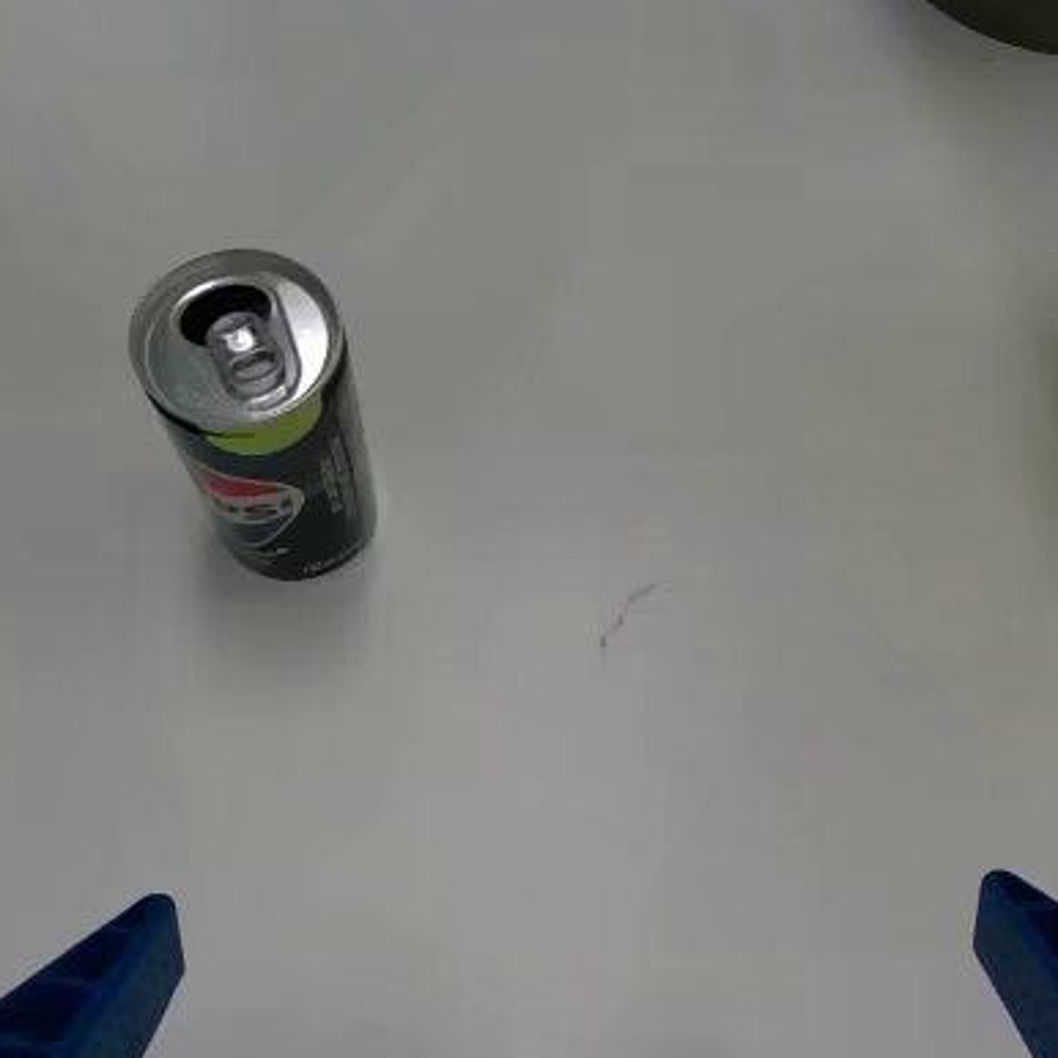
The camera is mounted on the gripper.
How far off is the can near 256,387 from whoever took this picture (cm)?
25.9 cm
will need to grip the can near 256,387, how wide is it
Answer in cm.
4.9 cm
